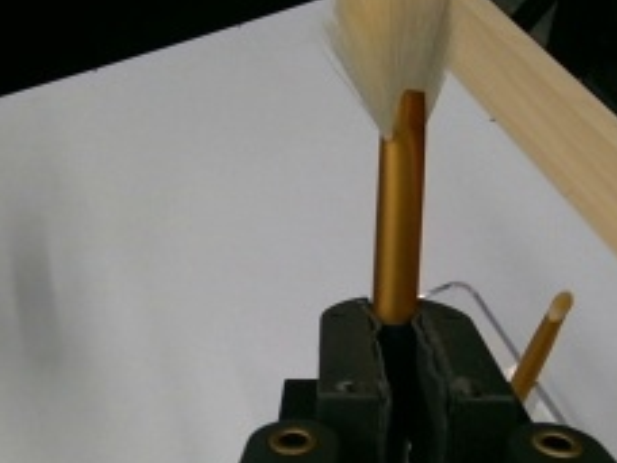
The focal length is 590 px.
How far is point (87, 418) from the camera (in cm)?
30.8
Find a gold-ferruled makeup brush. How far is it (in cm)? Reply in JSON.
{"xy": [391, 25], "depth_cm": 8.8}
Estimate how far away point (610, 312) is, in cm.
32.5
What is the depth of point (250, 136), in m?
0.416
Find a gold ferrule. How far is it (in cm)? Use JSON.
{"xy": [401, 147], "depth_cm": 9.0}
